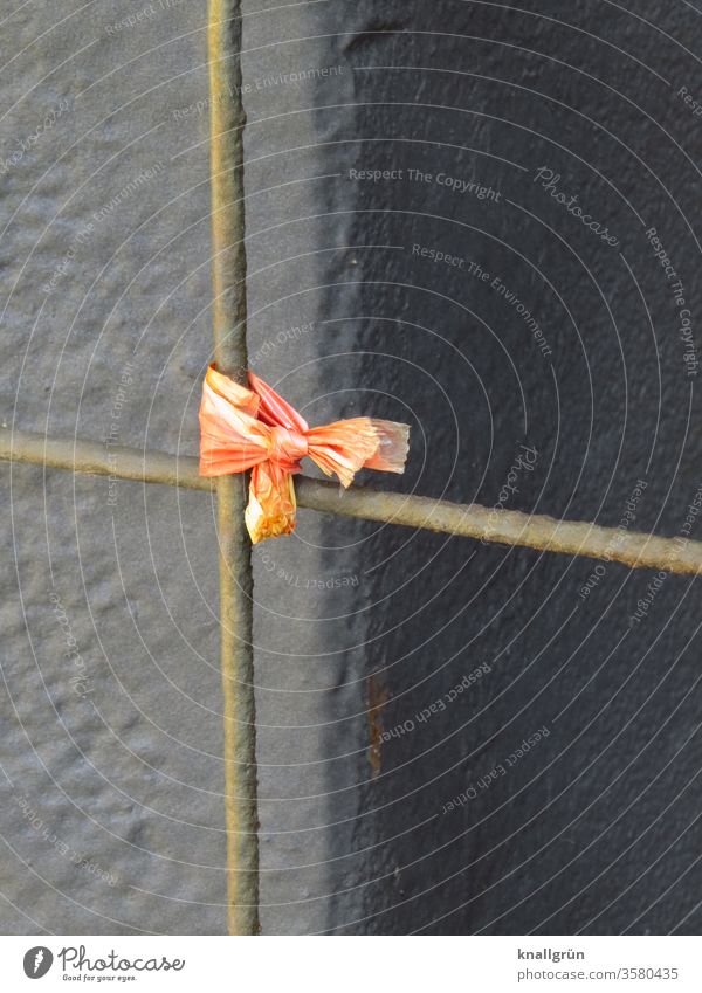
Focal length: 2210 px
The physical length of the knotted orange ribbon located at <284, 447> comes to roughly 63 millimeters.
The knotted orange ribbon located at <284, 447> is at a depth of 674 millimeters.
